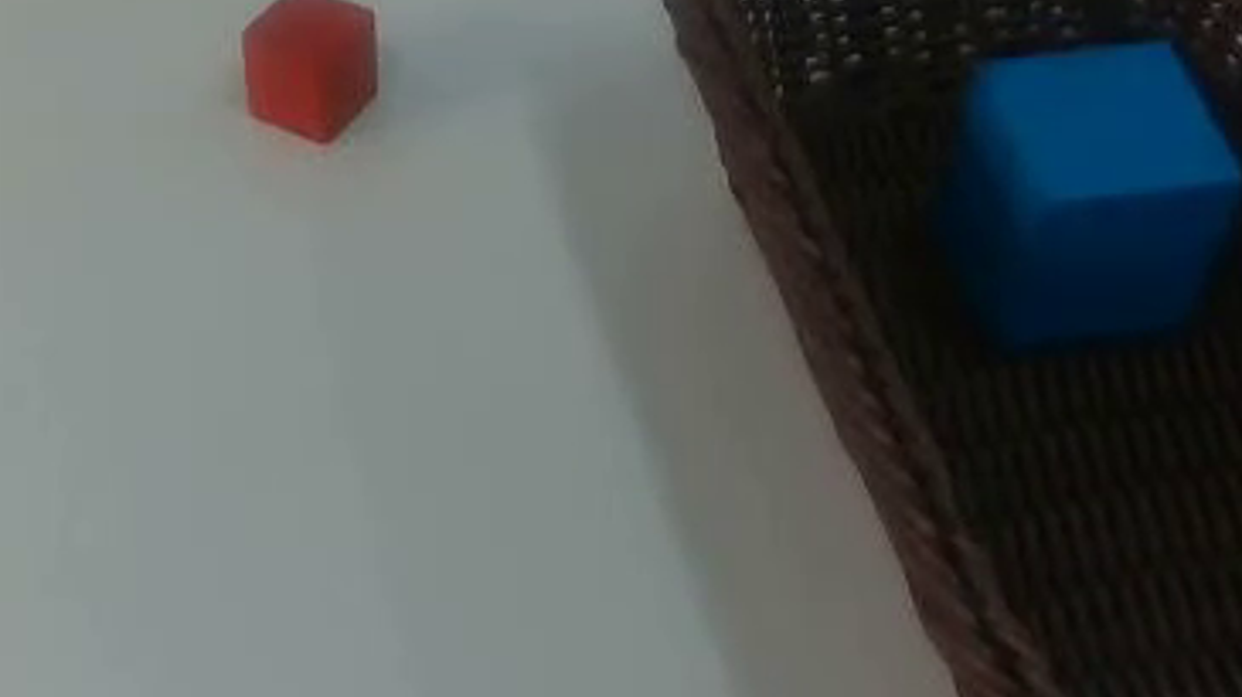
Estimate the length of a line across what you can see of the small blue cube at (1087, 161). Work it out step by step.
Physical size ~ 6.9 cm
Endpoints: (1077, 53), (1105, 337)
Size in pixels = sqrt((1105 - 1077)**2 + (337 - 53)**2) = 285 px
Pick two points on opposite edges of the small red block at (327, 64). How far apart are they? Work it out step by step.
Physical size ~ 3.7 cm
Endpoints: (246, 64), (376, 64)
Size in pixels = 376 - 246 = 130 px
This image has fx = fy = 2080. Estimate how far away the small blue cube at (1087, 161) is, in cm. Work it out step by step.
Depth = focal length * physical size / size in pixels = 2080 * 6.9 / 285 = 50.4 cm
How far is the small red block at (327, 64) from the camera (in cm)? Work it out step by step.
Depth = focal length * physical size / size in pixels = 2080 * 3.7 / 130 = 59.2 cm
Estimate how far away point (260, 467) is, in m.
0.523
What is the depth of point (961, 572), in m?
0.408
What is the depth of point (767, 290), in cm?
55.8
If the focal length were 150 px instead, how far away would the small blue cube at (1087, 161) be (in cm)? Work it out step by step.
Depth = focal length * physical size / size in pixels = 150 * 6.9 / 285 = 3.6 cm
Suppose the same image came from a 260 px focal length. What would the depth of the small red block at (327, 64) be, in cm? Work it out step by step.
Depth = focal length * physical size / size in pixels = 260 * 3.7 / 130 = 7.4 cm
